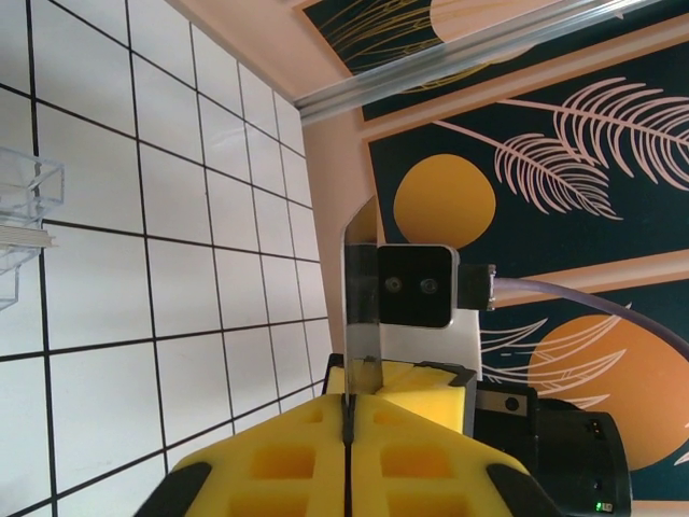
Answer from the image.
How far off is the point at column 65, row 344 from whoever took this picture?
32.0 cm.

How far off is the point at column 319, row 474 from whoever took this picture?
6.1 cm.

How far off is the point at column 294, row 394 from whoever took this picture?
60.8 cm.

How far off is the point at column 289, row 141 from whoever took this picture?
75.1 cm.

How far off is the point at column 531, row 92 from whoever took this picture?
72.2 cm.

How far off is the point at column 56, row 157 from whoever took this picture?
34.2 cm.

